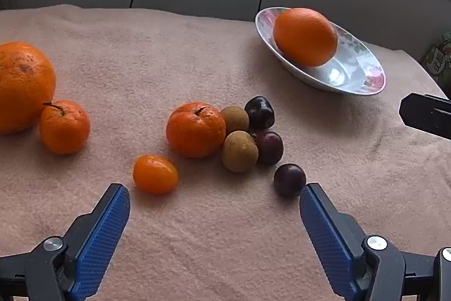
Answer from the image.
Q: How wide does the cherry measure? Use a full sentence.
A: A grasp on the cherry requires a jaw opening of about 2.3 centimeters.
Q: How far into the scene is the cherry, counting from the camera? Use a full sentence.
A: As far as I can tell, the cherry is 18.3 centimeters from the camera.
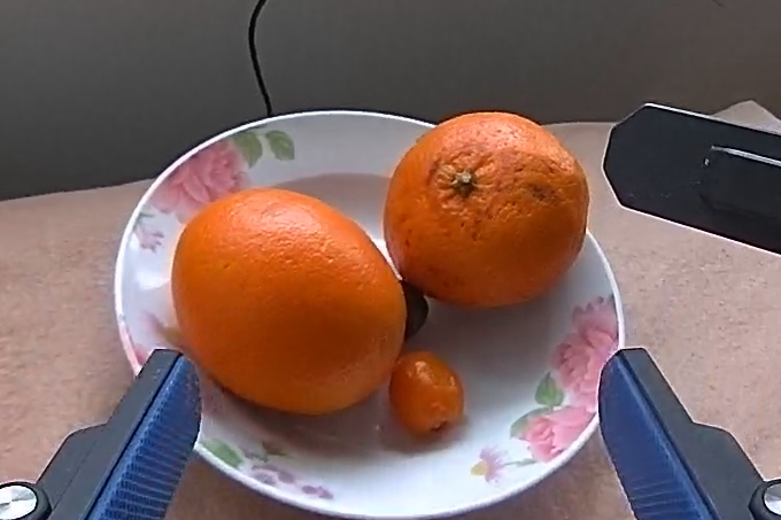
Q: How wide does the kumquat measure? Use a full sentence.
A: A grasp on the kumquat requires a jaw opening of about 2.4 centimeters.
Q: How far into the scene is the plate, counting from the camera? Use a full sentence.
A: As far as I can tell, the plate is 18.4 centimeters from the camera.
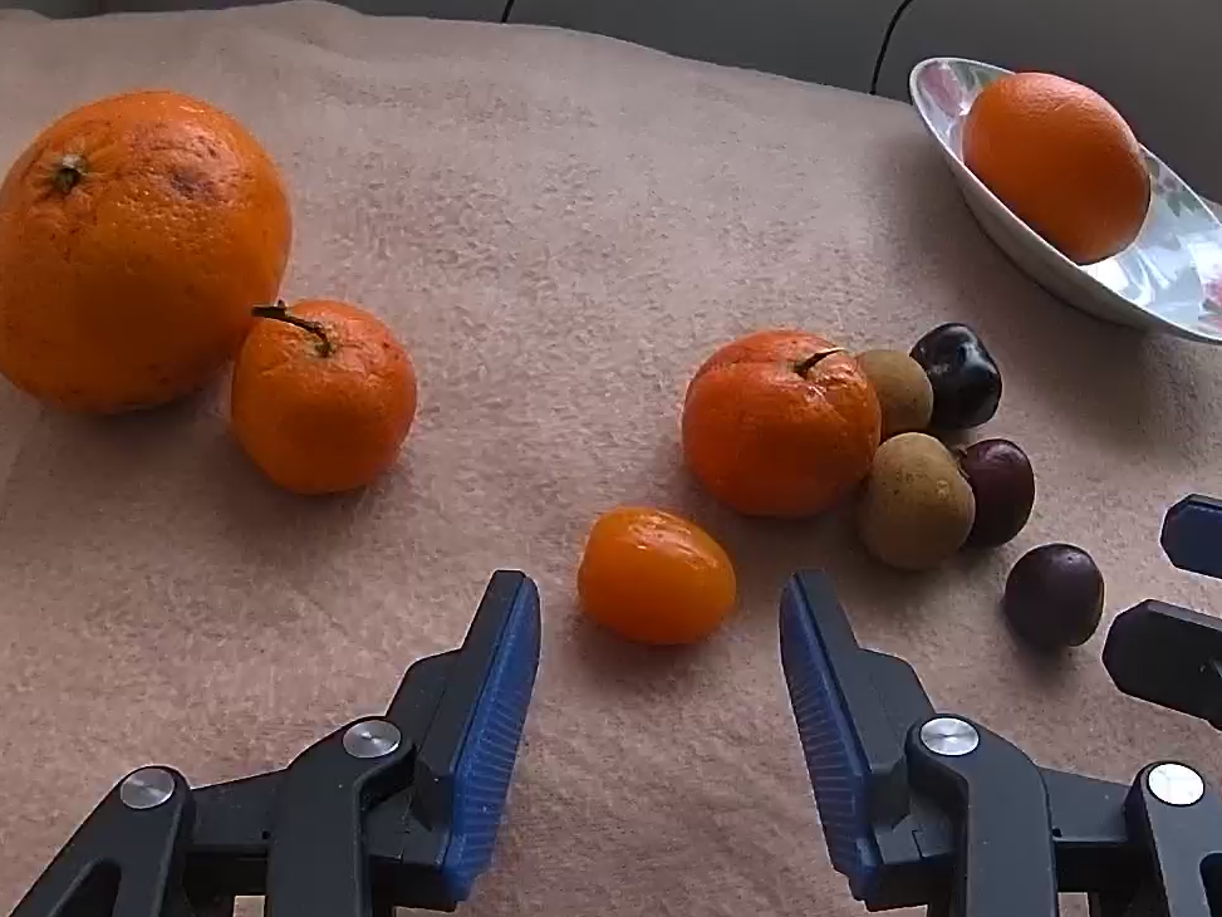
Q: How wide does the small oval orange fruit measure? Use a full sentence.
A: A grasp on the small oval orange fruit requires a jaw opening of about 2.9 centimeters.
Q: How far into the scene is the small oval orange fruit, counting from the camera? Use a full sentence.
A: As far as I can tell, the small oval orange fruit is 12.9 centimeters from the camera.
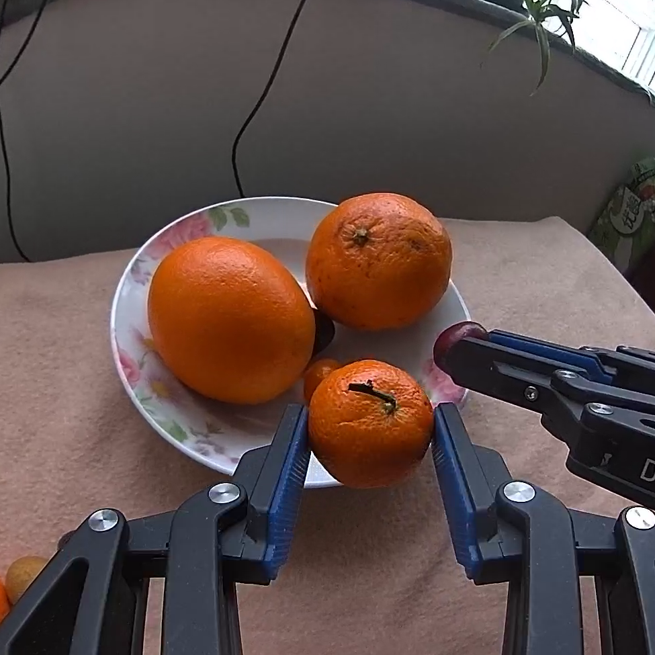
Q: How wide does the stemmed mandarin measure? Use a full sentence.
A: A grasp on the stemmed mandarin requires a jaw opening of about 3.4 centimeters.
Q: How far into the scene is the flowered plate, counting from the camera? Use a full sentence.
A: As far as I can tell, the flowered plate is 13.9 centimeters from the camera.
